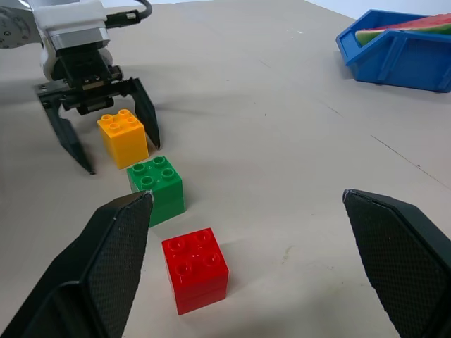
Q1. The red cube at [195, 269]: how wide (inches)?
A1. 1 inch

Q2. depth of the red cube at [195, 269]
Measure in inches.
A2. 6 inches

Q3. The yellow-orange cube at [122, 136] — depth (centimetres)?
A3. 23 centimetres

